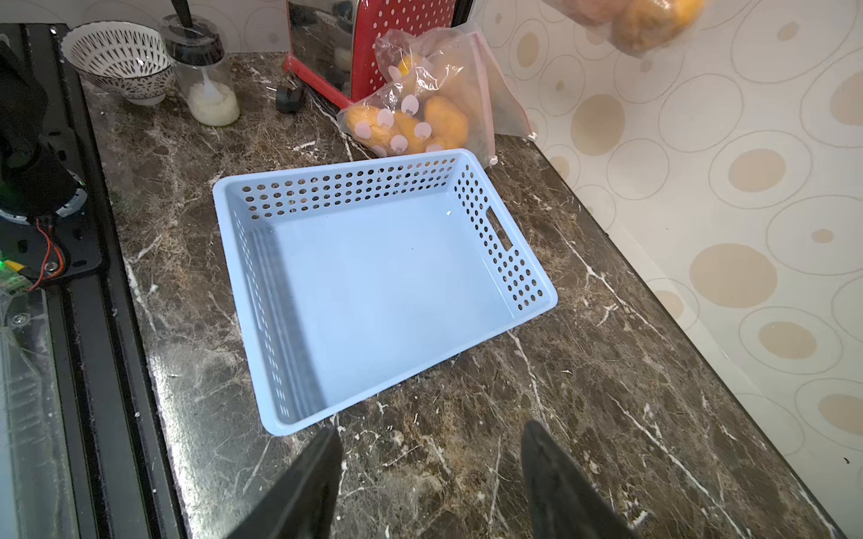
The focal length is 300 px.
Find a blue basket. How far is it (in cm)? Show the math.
Position in the image: (344, 169)
Endpoints: (238, 315), (496, 192)
Size in pixels = sqrt((496 - 238)**2 + (315 - 192)**2) = 286 px
Real size ~ 34.3 cm
Distance from the camera = focal length * real size / size in pixels = 300 * 34.3 / 286 = 36.0 cm
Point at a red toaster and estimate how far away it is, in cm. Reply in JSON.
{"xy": [367, 46], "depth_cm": 42.9}
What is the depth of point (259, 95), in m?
0.499
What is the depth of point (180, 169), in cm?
40.0
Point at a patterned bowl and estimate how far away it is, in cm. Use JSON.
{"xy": [117, 57], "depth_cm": 41.8}
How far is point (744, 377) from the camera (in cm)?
51.8
